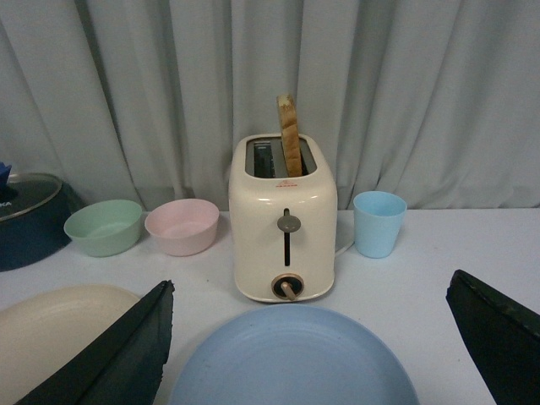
i need the depth for the point at (501, 112)
[A] 74.5 cm
[B] 48.9 cm
[B] 48.9 cm

When you look at this photo, can you tell me which of the two, the point at (74, 66) or the point at (362, 184), is positioned farther away from the camera that took it?
[A] the point at (362, 184)
[B] the point at (74, 66)
[A] the point at (362, 184)

I'd like the distance from the camera to the point at (230, 329).
[A] 25.4 cm
[B] 17.7 cm
[C] 52.1 cm
[D] 36.4 cm
[D] 36.4 cm

